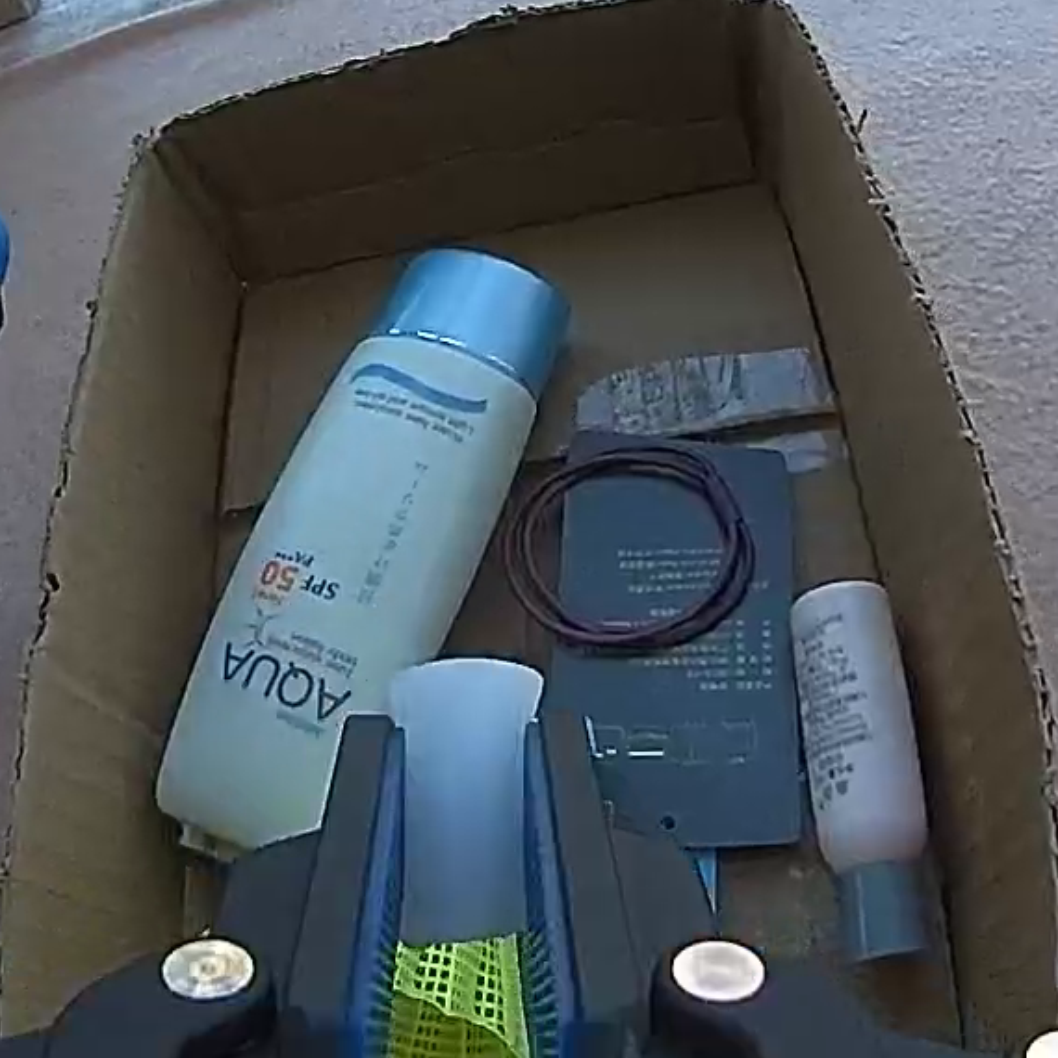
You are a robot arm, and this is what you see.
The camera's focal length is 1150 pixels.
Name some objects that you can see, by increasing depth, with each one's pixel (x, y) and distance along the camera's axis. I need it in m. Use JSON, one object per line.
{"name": "small white tube", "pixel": [463, 724], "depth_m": 0.117}
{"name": "small white tube", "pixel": [865, 787], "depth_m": 0.187}
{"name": "sunscreen bottle", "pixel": [359, 561], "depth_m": 0.231}
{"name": "dark red cord", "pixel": [683, 464], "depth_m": 0.254}

